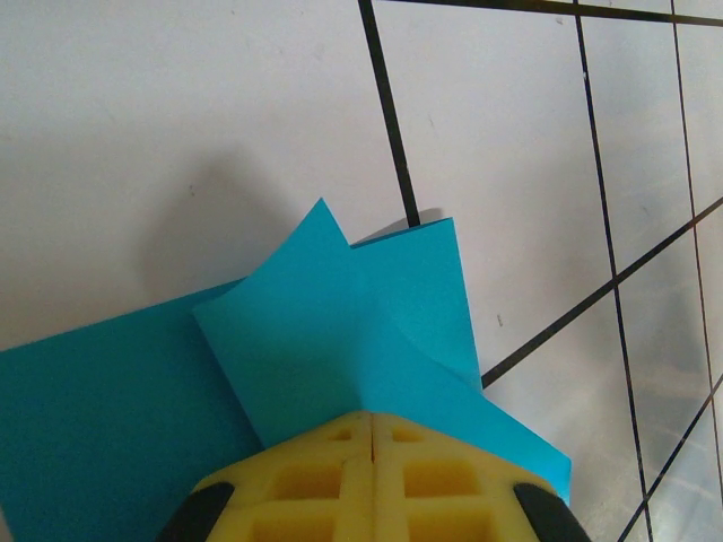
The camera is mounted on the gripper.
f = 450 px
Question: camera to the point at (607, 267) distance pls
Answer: It's roughly 0.170 metres from the lens.

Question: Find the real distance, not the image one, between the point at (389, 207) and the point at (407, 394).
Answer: That's roughly 0.042 metres.

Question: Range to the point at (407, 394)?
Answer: Roughly 0.097 metres.

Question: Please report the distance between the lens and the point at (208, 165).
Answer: Depth: 0.076 metres.

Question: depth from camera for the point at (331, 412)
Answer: Approximately 0.086 metres.

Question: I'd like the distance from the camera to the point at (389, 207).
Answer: It's 0.101 metres away.

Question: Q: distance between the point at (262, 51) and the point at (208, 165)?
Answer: Roughly 0.025 metres.

